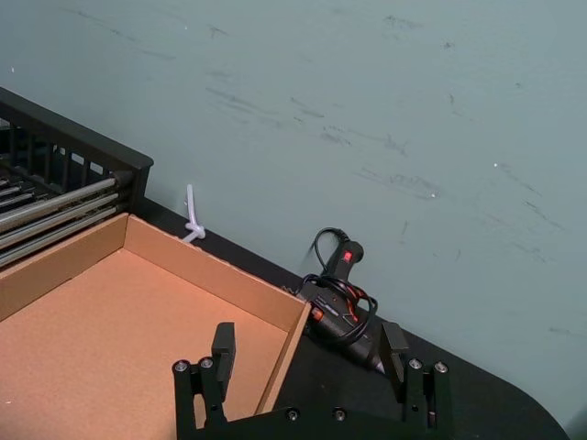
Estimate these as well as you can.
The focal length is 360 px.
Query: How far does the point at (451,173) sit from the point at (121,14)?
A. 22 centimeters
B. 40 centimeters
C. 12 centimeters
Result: B.
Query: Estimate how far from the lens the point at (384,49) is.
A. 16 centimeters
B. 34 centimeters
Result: B.
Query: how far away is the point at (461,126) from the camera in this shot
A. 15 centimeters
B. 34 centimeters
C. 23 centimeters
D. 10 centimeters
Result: B.
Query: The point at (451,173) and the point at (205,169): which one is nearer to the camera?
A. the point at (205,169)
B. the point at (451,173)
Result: B.
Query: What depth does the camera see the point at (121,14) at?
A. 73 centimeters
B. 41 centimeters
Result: B.
